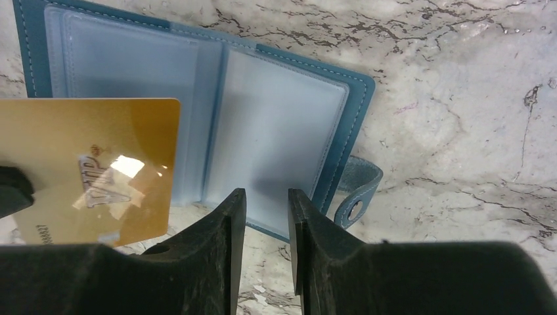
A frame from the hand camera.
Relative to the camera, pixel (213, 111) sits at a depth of 15 cm.
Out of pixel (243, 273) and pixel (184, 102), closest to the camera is pixel (184, 102).
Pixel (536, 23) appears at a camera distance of 11 cm.
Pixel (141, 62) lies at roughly 13 cm from the camera.
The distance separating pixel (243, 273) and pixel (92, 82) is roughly 15 cm.
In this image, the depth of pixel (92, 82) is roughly 13 cm.
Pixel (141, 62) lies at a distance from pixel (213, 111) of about 4 cm.
